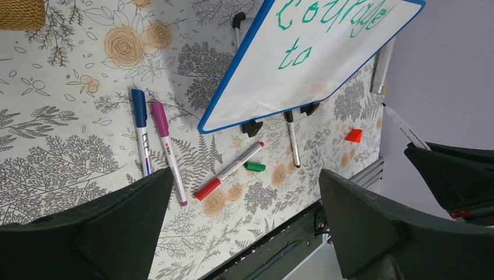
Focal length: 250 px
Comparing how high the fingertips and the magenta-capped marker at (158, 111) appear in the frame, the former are lower.
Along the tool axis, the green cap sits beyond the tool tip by 15.3 centimeters.
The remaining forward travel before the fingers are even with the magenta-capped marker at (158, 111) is 13.1 centimeters.
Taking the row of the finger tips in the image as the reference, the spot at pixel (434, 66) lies above it.
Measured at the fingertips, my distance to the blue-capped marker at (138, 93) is 18.0 centimeters.
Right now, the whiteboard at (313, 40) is 18.1 centimeters from the gripper tips.
